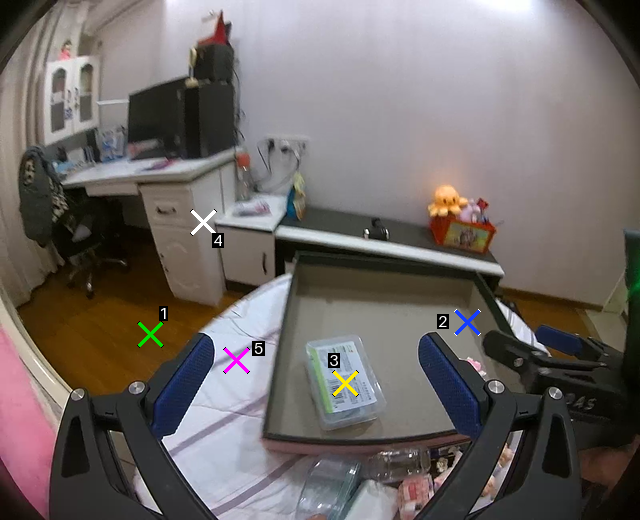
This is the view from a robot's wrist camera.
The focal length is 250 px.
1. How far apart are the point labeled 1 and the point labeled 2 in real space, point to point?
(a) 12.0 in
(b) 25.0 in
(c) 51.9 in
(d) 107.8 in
c
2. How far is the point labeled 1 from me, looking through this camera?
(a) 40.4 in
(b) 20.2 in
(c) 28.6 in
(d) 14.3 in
a
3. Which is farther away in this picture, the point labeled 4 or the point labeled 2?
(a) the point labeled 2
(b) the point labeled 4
b
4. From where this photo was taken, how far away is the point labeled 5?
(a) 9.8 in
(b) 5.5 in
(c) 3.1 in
a
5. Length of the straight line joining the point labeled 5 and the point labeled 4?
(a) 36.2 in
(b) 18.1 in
a
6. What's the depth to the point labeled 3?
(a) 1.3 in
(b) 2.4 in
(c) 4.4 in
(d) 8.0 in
d
